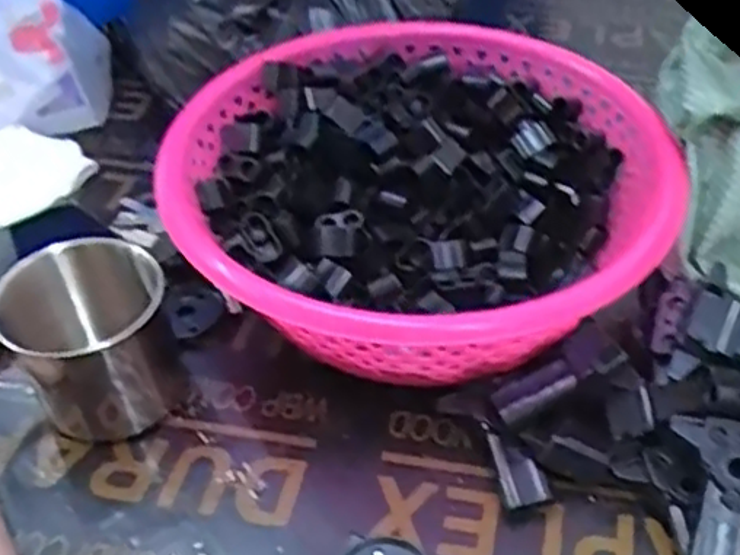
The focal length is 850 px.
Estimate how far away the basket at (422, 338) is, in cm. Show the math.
Endpoints: (154, 200), (690, 200)
True span ≈ 30.1 cm
Span in pixels = 690 - 154 = 536 px
Distance = focal length * true span / span in pixels = 850 * 30.1 / 536 = 47.7 cm
